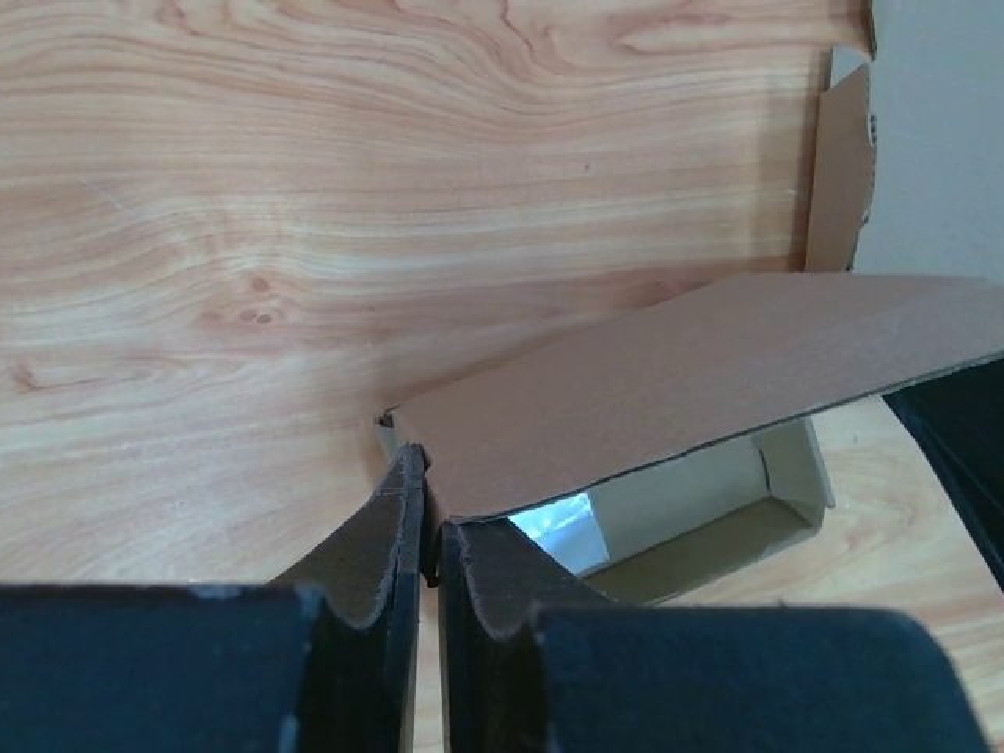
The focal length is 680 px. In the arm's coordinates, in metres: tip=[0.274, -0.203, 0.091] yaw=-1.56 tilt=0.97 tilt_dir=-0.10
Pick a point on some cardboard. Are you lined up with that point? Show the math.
Cardboard: at (967, 102)
Spot straight below the gripper: (391, 449)
Error right in the picture ≈ 0.233 m
Error up in the picture ≈ 0.142 m
Picture right, in the arm's axes = (cos(yaw), sin(yaw)) = (cos(-1.56), sin(-1.56)) = (0.011, -1.000)
Picture up, in the arm's axes = (-sin(yaw), cos(yaw)) = (1.000, 0.011)
Move = error right × picture right + error up × picture up = 0.233 × (0.011, -1.000) + 0.142 × (1.000, 0.011) = (0.145, -0.231) m
New position = tip + move = (0.274, -0.203) + (0.145, -0.231) = (0.419, -0.434) m
Length of the move = √(0.145² + (-0.231)²) = 0.273 m
Lined up (within 0.02 m)? 0.273 ≥ 0.02, so no
